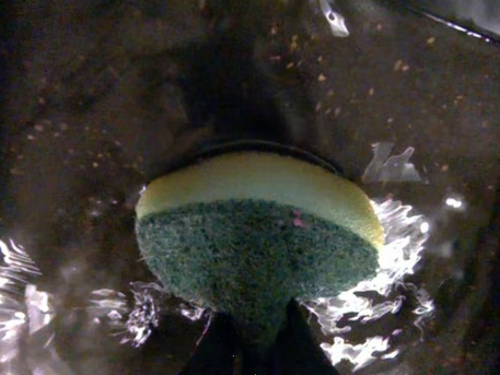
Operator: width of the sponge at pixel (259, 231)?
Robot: 5.0 cm
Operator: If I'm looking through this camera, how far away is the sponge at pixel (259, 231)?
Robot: 7.8 cm
